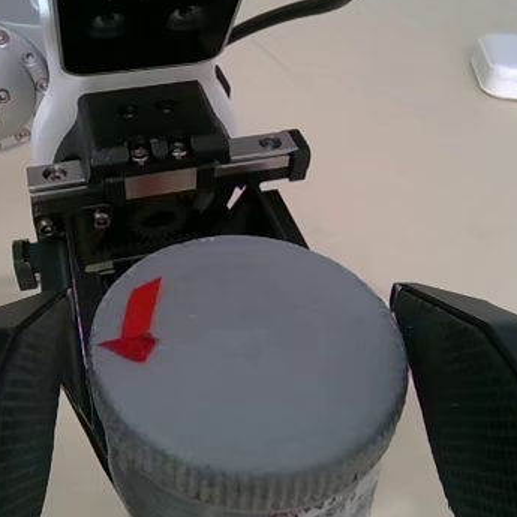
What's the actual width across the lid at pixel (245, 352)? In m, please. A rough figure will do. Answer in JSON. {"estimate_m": 0.05}
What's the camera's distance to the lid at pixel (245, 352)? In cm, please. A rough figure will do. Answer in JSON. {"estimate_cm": 9}
